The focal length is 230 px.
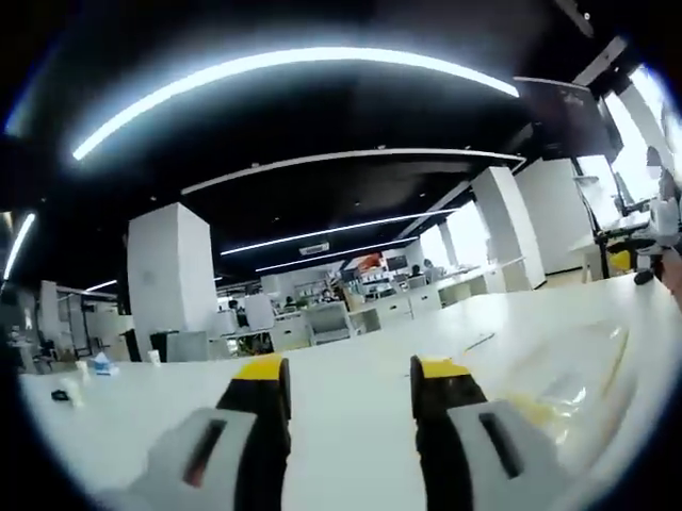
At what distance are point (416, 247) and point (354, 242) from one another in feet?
5.029

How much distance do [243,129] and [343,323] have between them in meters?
2.351

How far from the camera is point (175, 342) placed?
47.70 inches

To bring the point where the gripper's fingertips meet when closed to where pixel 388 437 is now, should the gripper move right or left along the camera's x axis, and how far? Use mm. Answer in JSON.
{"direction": "right", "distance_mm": 62}

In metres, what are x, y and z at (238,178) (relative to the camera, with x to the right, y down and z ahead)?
(-1.504, -1.049, 2.732)

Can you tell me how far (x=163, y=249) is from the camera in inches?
86.70

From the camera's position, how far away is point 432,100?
220.9 cm

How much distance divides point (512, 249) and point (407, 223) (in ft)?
8.587

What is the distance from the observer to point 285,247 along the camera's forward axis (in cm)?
497.2

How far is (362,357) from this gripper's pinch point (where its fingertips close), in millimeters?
639

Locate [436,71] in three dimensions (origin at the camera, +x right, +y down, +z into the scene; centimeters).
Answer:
(100.6, -205.1, 175.4)

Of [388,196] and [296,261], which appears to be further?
[296,261]

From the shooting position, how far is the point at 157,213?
2.284 metres

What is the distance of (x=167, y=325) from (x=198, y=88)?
2.639 meters

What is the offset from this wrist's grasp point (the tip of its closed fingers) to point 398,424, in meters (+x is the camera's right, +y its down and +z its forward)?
(0.081, 0.210, 0.141)

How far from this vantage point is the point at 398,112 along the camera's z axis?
237.5 centimetres

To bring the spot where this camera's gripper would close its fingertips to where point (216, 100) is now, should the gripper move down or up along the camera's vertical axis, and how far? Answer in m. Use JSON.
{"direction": "up", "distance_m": 1.550}

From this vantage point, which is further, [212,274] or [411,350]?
[212,274]

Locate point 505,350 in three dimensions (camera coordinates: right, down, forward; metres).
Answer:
(0.351, 0.214, 0.372)

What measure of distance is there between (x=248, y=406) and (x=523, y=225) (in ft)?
15.760

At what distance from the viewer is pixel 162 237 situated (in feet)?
7.318

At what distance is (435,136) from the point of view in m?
2.927

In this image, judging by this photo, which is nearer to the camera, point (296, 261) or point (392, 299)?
point (392, 299)

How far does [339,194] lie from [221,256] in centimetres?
319.4

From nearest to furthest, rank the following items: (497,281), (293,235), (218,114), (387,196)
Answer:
(218,114), (497,281), (387,196), (293,235)

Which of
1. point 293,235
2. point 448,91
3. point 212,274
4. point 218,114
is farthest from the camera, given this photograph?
point 293,235

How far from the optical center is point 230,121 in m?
1.862
